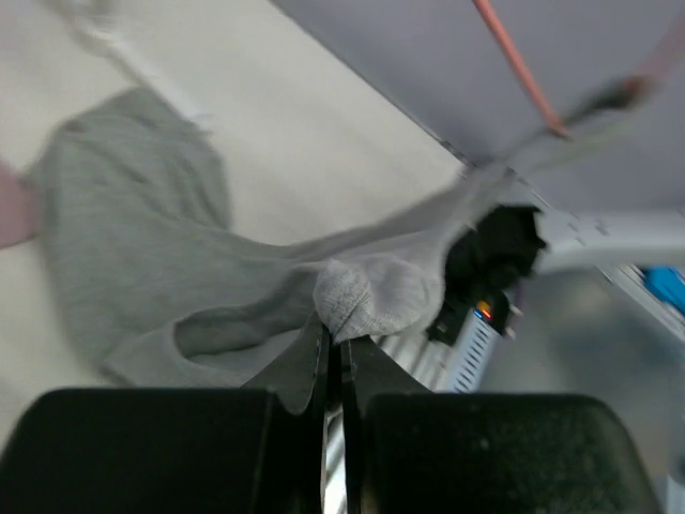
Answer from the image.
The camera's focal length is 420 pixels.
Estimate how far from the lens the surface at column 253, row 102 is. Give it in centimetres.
58.8 centimetres
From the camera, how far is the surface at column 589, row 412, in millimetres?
33 millimetres
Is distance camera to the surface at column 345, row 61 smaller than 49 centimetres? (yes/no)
no
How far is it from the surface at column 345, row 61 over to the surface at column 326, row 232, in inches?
14.5 inches
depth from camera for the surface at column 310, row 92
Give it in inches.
25.5 inches
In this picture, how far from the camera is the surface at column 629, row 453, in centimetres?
3.1 centimetres
